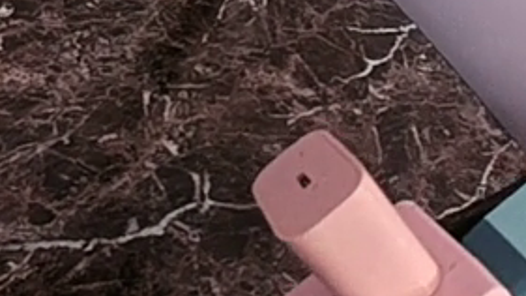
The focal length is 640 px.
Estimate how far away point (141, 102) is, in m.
0.470
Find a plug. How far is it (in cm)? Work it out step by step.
Location: (315, 193)
Edges: (310, 266), (384, 197)
Apparent span = sqrt((384 - 310)**2 + (266 - 197)**2) = 101 px
Actual span ~ 2.5 cm
Distance = focal length * actual span / apparent span = 640 * 2.5 / 101 = 15.8 cm
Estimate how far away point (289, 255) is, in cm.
43.9
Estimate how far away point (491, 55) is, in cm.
74.6
